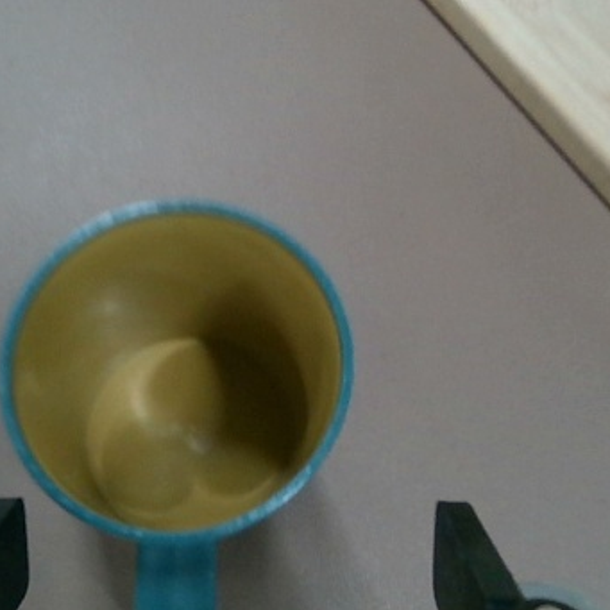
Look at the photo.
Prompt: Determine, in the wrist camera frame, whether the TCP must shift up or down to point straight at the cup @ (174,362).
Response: up

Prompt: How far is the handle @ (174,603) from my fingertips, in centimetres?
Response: 1.9 centimetres

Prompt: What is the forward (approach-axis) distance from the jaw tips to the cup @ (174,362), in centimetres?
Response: 9.8 centimetres

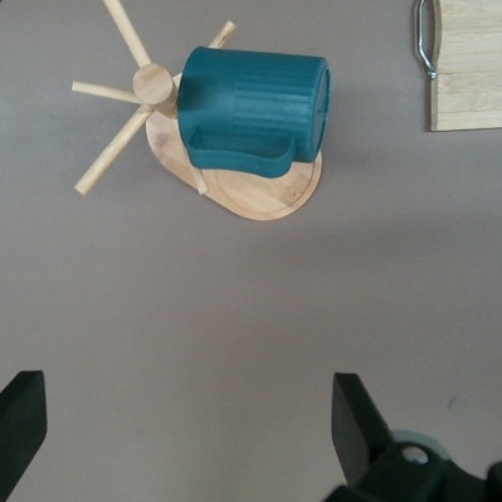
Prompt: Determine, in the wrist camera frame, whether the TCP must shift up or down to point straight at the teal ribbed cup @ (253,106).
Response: up

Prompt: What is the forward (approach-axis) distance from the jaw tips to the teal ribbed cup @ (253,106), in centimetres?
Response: 18.4 centimetres

